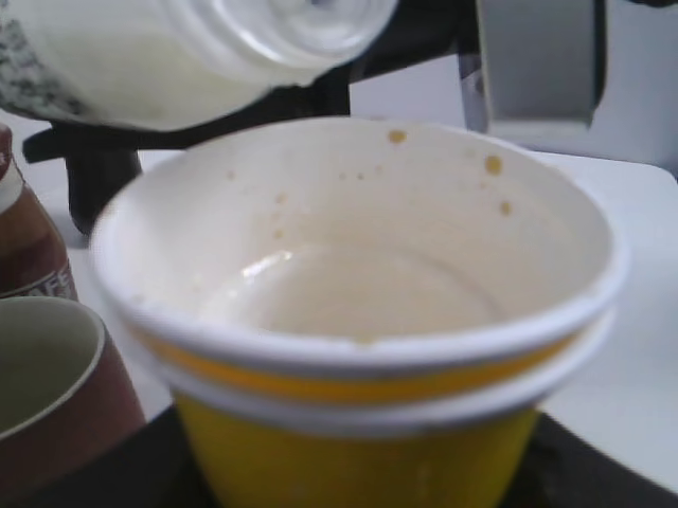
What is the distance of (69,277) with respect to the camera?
0.903 ft

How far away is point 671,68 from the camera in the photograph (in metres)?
0.53

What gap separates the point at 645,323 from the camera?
345 mm

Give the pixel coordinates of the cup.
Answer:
(350,319)

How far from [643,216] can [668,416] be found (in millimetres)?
254

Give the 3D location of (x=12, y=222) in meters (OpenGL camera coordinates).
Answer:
(-0.154, 0.006, -0.248)

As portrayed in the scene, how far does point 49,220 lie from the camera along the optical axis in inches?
10.45

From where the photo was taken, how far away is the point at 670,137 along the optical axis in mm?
561

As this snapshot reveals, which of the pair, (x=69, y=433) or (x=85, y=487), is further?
(x=69, y=433)

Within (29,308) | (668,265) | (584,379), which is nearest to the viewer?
(29,308)

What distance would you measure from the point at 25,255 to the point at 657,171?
1.947 feet

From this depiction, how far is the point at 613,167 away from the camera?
0.58 metres

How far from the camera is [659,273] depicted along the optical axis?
1.302ft

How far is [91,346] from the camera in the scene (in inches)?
7.76

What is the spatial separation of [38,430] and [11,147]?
149 millimetres

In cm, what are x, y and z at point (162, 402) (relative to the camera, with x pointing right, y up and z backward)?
(-9.2, -8.7, -27.4)

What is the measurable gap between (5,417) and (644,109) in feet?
2.00
